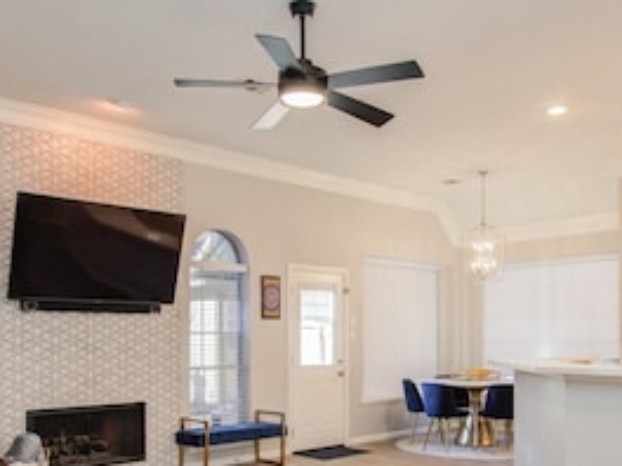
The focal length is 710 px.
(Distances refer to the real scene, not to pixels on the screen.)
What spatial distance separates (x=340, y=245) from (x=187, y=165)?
209 centimetres

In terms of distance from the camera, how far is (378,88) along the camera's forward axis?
5211 millimetres

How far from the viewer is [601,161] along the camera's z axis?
23.6 feet

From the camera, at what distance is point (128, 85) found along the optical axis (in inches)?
203

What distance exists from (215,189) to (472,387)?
341cm

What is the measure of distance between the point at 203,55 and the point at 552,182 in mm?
4846

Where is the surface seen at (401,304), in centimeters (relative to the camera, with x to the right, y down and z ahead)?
(113, 91, 872)

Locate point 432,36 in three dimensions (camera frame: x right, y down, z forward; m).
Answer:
(0.71, -1.13, 4.31)

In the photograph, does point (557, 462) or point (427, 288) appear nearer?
point (557, 462)

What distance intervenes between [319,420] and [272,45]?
16.2 feet

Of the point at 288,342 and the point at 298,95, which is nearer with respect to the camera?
the point at 298,95

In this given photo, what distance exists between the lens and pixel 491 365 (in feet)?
30.0

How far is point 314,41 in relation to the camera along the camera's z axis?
4.38 m

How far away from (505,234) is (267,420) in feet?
13.2

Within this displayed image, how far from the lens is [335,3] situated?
3.88 m

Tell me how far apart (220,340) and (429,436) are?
297 centimetres

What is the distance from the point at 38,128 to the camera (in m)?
5.73

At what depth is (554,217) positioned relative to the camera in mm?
8632

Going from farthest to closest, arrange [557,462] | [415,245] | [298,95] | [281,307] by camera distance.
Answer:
[415,245] → [281,307] → [557,462] → [298,95]

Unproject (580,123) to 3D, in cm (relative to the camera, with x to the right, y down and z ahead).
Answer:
(223, -88, 600)

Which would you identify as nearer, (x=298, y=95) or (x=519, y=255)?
(x=298, y=95)

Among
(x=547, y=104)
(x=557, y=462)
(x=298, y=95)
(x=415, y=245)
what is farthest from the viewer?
(x=415, y=245)

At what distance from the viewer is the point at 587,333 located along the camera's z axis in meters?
8.23
